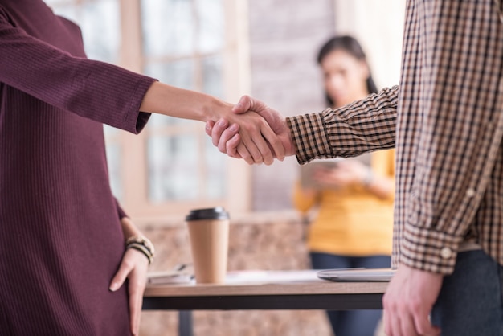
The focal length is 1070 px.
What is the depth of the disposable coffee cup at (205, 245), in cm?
216.6
